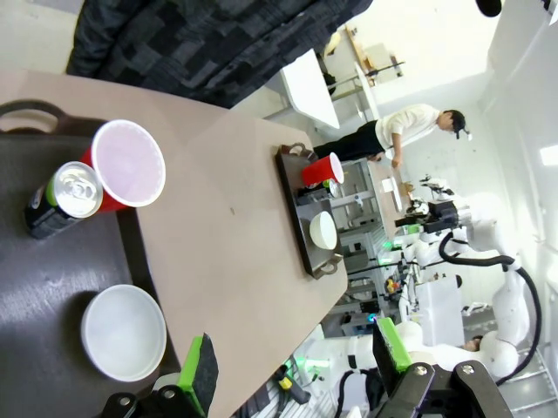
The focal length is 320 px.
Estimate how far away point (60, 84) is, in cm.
34.4
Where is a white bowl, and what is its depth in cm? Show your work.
Pixel: (323, 225)
Edge pixels: (320, 212), (325, 248)
Span in the image = sqrt((325 - 320)^2 + (248 - 212)^2) = 36 px
Physical span ≈ 10.3 cm
Distance = focal length * physical span / span in the image = 320 * 10.3 / 36 = 91.6 cm
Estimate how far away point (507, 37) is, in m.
2.454
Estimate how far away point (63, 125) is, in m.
0.331
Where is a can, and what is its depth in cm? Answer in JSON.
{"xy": [71, 198], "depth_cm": 23.4}
